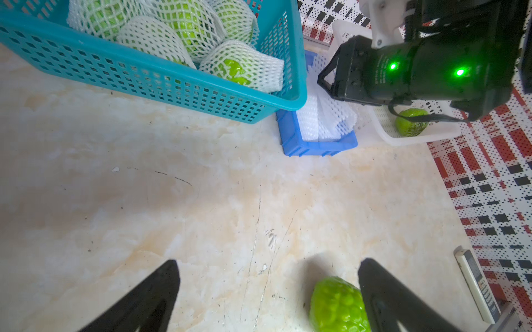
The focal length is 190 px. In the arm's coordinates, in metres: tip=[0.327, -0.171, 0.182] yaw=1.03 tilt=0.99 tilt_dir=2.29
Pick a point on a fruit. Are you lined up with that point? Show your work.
Fruit: pixel (337, 305)
Going straight down, the gripper lands at: (211, 263)
Error right in the image ≈ 0.143 m
Error up in the image ≈ -0.041 m
Image right, in the arm's axes = (cos(yaw), sin(yaw)) = (cos(1.03), sin(1.03)) = (0.515, 0.857)
Image up, in the arm's axes = (-sin(yaw), cos(yaw)) = (-0.857, 0.515)
Move = error right × image right + error up × image up = 0.143 × (0.515, 0.857) + (-0.041) × (-0.857, 0.515) = (0.109, 0.101) m
Target = tip + move = (0.327, -0.171) + (0.109, 0.101) = (0.436, -0.070) m
Distance to move = √(0.109² + 0.101²) = 0.149 m
Lined up (within 0.02 m)? 0.149 ≥ 0.02, so no
